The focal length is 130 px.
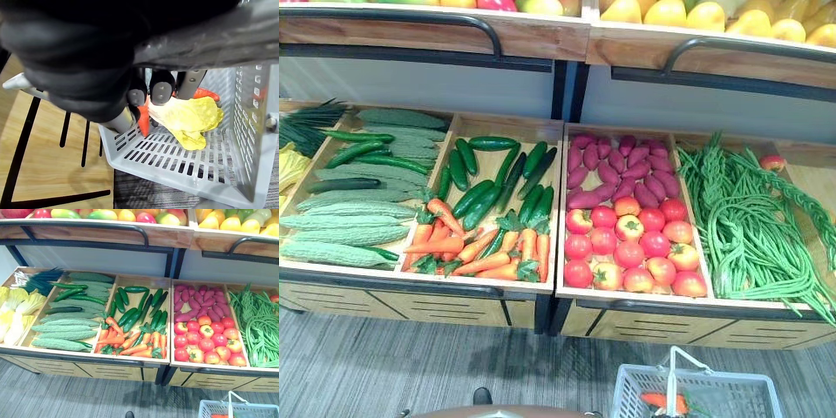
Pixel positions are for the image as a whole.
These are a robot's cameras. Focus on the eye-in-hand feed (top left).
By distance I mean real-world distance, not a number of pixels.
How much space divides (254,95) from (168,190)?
0.632m

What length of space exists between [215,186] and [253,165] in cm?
7.4

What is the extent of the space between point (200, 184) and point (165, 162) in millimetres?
77

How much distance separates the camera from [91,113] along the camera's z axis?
0.075 metres

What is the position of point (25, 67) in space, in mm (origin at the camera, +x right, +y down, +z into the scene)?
(-47, -18, 55)

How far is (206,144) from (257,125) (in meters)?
0.178

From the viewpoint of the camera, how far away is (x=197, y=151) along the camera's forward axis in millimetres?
292

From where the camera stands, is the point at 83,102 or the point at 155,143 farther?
the point at 155,143

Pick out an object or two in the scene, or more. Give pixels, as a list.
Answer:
- crinkled yellow leafy vegetable (188, 118)

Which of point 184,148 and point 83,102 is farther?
point 184,148

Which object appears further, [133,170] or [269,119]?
[133,170]

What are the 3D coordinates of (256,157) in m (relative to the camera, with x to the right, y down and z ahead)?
(0.145, 0.057, 0.156)

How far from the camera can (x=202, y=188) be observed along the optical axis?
21.8 cm

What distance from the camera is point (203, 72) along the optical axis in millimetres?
85

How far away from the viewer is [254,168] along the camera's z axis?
0.545ft

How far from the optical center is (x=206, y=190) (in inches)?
8.54

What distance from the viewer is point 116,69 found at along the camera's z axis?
6.1 cm

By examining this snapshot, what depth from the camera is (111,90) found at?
68 millimetres
